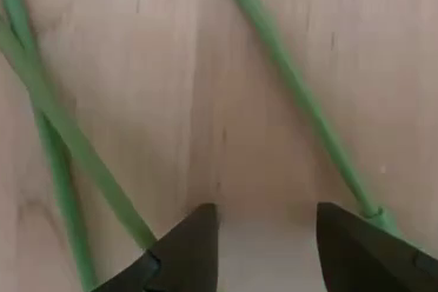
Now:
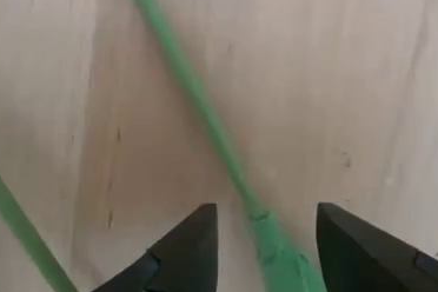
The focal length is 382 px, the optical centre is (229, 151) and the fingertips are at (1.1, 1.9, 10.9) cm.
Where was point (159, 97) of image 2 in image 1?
[263, 95]
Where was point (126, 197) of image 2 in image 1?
[235, 197]
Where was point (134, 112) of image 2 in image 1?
[239, 112]
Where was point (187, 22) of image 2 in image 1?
[289, 20]
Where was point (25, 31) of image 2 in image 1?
[132, 41]
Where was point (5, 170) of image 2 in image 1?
[120, 173]
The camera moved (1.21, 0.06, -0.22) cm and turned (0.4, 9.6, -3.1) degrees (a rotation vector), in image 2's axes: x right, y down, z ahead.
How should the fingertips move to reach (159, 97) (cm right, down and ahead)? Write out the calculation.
In image 1: (263, 95)
Lens distortion: small
With the camera's turn undone = (263, 95) rotated by (-0.4, -9.6, 3.1) degrees = (202, 98)
Disparity in x = 202 - 159 = 43 px
Pixels from centre = 202 - 229 = -27 px
Depth = (focal length * move right - pixels from centre * move ahead) / disparity = (382 * 1.21 - (-27) * (-0.22)) / 43 = (462.22 - 5.94) / 43 = 456.28 / 43 = 10.6 cm
Right of the camera = (x - centre x) * depth / focal length = (159 - 229) * 10.6 / 382 = -1.9 cm
Down from the camera = (y - centre y) * depth / focal length = (97 - 151) * 10.6 / 382 = -1.5 cm
From the fingertips = (right, down, depth) - fingertips = (-1.9, -1.5, 10.6) - (1.1, 1.9, 10.9) = (-3.0, -3.4, -0.3) cm
Would the fingertips close on that exact spot? no
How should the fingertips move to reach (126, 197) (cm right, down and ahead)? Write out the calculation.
In image 1: (235, 197)
Lens distortion: small
With the camera's turn undone = (235, 197) rotated by (-0.4, -9.6, 3.1) degrees = (168, 199)
Disparity in x = 168 - 126 = 42 px
Pixels from centre = 168 - 229 = -61 px
Depth = (focal length * move right - pixels from centre * move ahead) / disparity = (382 * 1.21 - (-61) * (-0.22)) / 42 = (462.22 - 13.42) / 42 = 448.8 / 42 = 10.7 cm
Right of the camera = (x - centre x) * depth / focal length = (126 - 229) * 10.7 / 382 = -2.9 cm
Down from the camera = (y - centre y) * depth / focal length = (197 - 151) * 10.7 / 382 = 1.3 cm
From the fingertips = (right, down, depth) - fingertips = (-2.9, 1.3, 10.7) - (1.1, 1.9, 10.9) = (-4.0, -0.6, -0.2) cm
Would the fingertips close on that exact spot? maybe
